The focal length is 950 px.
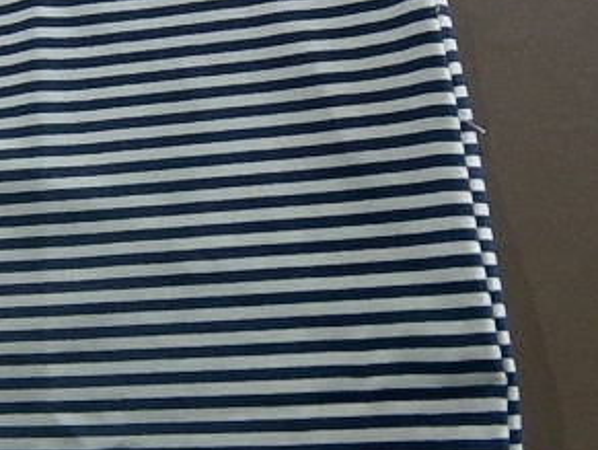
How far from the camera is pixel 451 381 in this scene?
23.5cm

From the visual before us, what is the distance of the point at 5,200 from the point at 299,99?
0.086 m

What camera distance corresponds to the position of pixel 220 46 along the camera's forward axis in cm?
25.9

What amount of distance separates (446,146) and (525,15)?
4.2 centimetres

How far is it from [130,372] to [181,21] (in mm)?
97

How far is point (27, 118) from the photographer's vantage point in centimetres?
26.3

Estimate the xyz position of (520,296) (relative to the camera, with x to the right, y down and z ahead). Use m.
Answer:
(0.055, 0.018, 0.240)

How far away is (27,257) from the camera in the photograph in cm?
25.8

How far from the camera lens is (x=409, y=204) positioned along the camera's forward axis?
243 mm

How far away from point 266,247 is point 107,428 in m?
0.062

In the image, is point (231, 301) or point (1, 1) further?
point (1, 1)

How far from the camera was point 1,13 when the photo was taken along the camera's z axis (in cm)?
27.2

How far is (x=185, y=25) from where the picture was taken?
0.860ft

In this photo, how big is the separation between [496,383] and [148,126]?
11.2cm

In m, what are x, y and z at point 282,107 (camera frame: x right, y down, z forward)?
(-0.004, -0.031, 0.253)

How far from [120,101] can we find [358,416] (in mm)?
106

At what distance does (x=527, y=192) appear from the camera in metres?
0.243

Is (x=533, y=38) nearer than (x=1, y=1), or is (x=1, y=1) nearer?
(x=533, y=38)

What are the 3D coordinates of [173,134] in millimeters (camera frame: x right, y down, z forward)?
(-34, -25, 257)

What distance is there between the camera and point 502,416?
23.1cm
